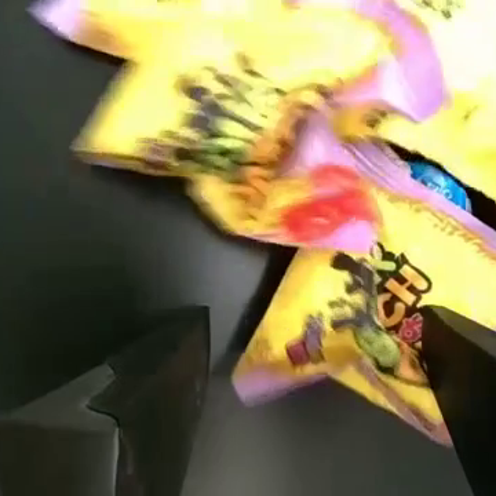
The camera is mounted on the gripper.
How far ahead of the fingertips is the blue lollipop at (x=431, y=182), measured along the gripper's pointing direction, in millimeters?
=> 20 mm
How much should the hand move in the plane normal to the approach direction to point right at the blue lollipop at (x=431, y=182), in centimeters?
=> right 3.1 cm, then up 3.1 cm
